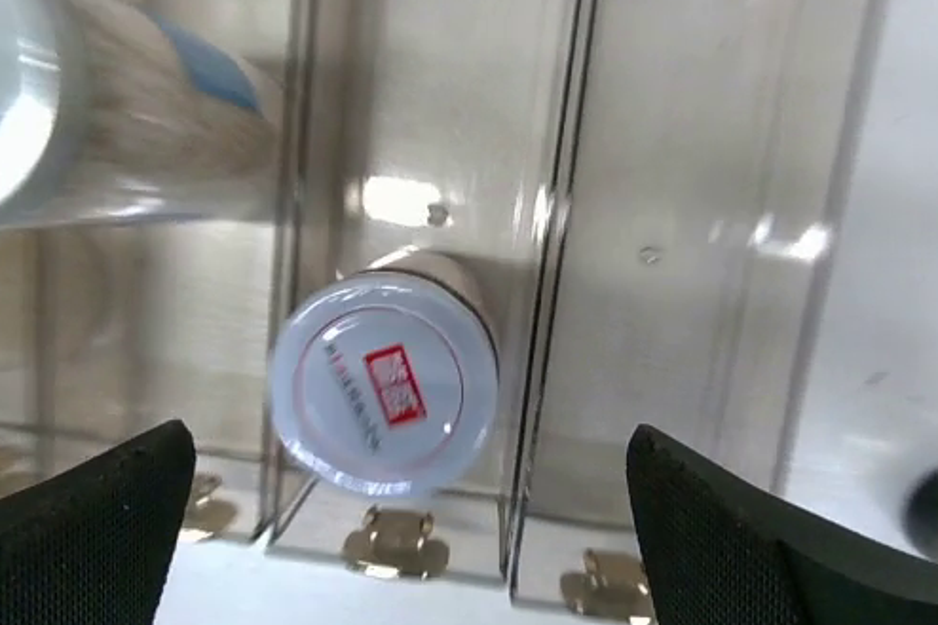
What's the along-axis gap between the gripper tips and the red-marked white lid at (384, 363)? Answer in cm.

Roughly 3.7 cm

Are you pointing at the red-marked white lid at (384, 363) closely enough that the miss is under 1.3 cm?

Nope

